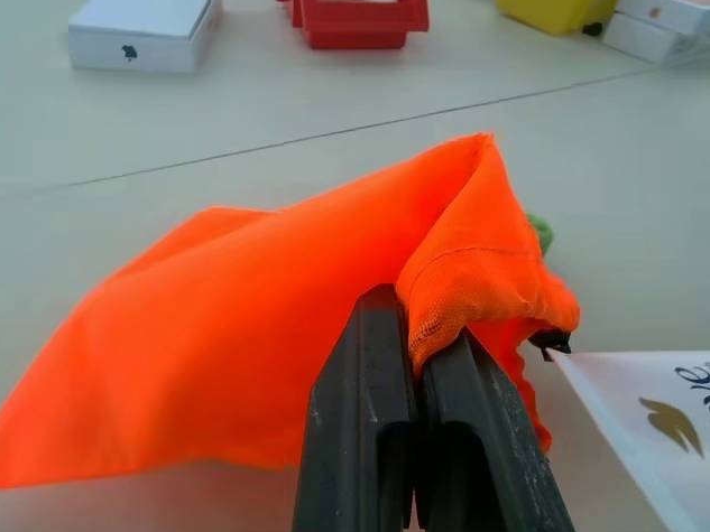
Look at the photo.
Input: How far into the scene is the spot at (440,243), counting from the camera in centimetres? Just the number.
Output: 7.8
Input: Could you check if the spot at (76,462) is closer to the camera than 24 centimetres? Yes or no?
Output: yes
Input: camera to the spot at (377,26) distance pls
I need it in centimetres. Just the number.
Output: 40.8
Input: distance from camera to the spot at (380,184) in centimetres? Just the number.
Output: 11.6
